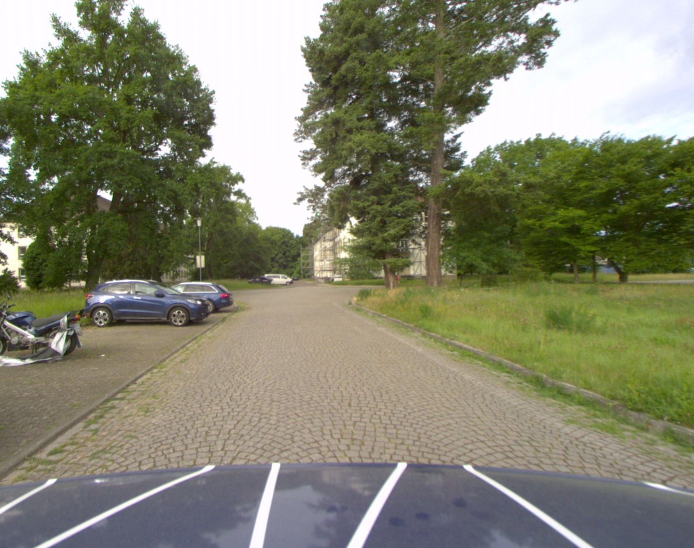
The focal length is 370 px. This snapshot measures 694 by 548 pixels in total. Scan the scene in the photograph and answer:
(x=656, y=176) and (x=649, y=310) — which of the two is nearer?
(x=649, y=310)

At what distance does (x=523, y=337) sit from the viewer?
28.4 ft

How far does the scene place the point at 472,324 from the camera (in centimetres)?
970

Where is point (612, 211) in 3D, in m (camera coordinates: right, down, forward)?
(18.30, -4.43, 30.92)

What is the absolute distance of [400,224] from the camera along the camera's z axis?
24.3 metres

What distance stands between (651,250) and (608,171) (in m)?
6.18

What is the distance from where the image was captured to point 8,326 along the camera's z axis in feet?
20.2

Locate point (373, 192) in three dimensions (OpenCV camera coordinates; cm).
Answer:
(139, -521, 2461)

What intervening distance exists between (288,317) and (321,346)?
6.68m

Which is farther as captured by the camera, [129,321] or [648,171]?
[648,171]

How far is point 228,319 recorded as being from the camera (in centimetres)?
1505

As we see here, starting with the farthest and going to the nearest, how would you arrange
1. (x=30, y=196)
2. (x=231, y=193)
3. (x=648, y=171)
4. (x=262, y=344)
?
(x=231, y=193)
(x=648, y=171)
(x=30, y=196)
(x=262, y=344)

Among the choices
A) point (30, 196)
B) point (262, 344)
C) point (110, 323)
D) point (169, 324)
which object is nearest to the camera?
point (262, 344)

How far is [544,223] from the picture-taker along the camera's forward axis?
32238 millimetres

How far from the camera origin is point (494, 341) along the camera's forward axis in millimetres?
8561

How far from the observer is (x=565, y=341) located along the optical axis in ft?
28.3

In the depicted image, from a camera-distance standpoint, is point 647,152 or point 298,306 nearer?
point 298,306

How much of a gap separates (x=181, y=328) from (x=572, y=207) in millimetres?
31402

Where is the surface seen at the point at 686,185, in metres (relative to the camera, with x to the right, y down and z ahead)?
(20.58, -5.50, 28.05)

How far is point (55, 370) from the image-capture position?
6.28m

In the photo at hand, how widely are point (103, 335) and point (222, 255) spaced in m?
59.1

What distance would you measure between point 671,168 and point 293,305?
85.8 ft

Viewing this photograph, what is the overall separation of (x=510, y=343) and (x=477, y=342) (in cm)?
68
